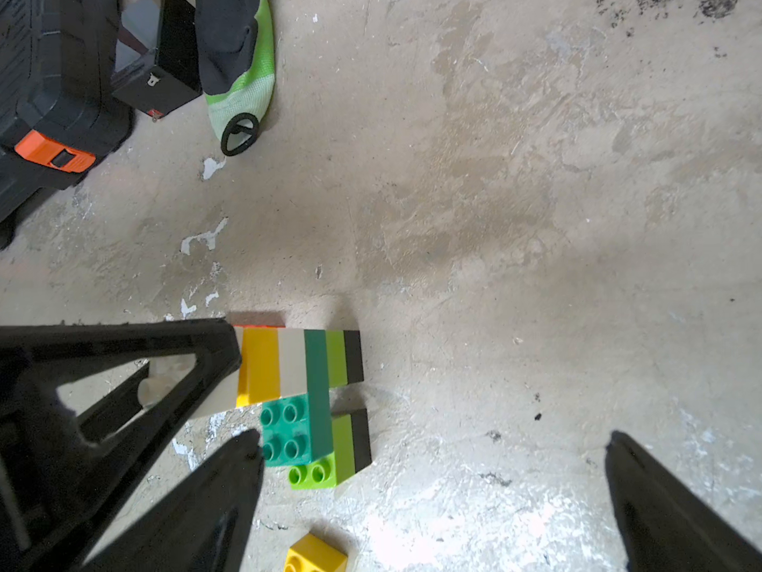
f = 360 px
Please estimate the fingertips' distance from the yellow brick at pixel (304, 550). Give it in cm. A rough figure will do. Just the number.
19
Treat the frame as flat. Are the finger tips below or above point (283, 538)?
above
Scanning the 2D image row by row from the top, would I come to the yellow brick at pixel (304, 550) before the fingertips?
no
